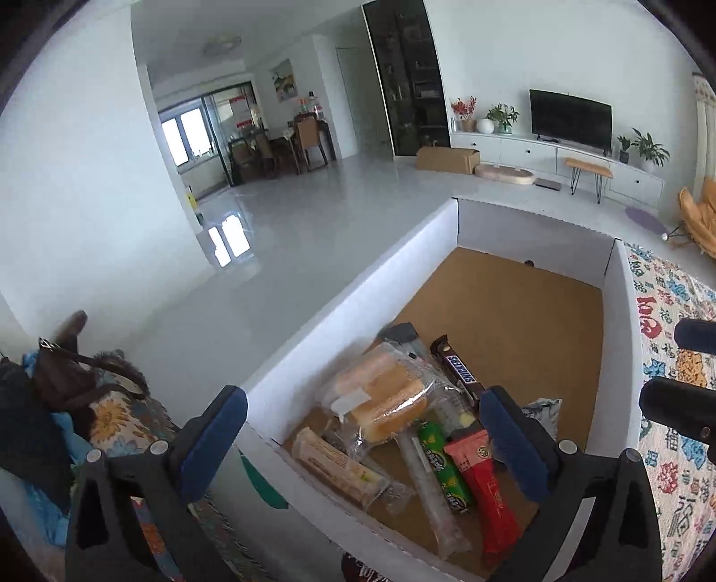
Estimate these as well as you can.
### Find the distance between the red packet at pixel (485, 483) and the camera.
177mm

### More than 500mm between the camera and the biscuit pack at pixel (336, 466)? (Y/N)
N

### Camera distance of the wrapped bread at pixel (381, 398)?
232mm

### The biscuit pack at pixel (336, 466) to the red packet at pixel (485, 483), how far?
133mm

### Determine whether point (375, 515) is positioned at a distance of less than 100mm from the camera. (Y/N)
N

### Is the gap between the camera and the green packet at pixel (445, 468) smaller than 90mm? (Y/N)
N

